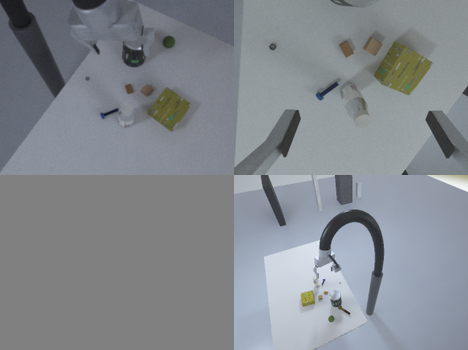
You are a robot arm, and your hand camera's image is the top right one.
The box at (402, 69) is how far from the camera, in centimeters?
roughly 30.1 cm
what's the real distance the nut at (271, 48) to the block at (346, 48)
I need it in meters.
roughly 0.134 m
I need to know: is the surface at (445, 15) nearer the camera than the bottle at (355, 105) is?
no
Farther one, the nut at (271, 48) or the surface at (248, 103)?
the surface at (248, 103)
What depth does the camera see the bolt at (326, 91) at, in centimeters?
roughly 31.9 cm
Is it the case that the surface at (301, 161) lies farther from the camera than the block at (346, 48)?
yes
